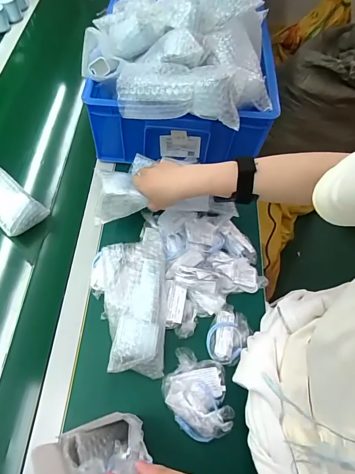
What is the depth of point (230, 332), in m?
0.516
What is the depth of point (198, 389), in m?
0.453
